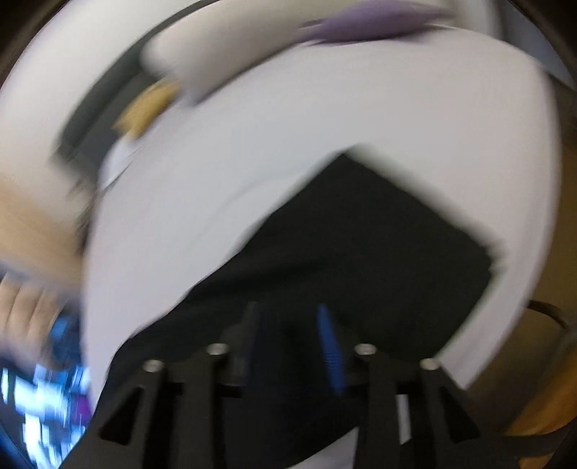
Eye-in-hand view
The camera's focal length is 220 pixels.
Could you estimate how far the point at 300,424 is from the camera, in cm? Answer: 13.5cm
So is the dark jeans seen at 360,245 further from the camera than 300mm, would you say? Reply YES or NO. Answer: NO
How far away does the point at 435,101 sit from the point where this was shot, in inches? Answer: 9.0in
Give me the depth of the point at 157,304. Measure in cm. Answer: 29.8cm
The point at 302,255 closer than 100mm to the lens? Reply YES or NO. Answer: NO
